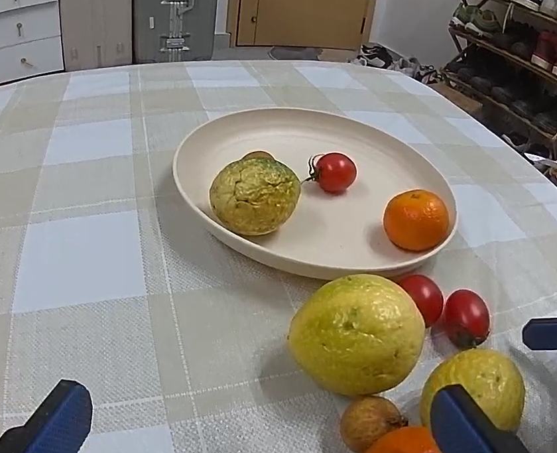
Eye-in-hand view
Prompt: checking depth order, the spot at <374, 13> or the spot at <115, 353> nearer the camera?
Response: The spot at <115, 353> is the nearer one.

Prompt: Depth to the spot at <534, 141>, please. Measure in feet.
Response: About 5 feet from the camera.

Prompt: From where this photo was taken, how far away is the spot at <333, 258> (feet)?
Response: Somewhere near 1 foot.

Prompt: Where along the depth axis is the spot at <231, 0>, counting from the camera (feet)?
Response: Estimated at 8 feet.

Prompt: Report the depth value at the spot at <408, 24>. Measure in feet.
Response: The camera is 9 feet from the spot at <408, 24>.

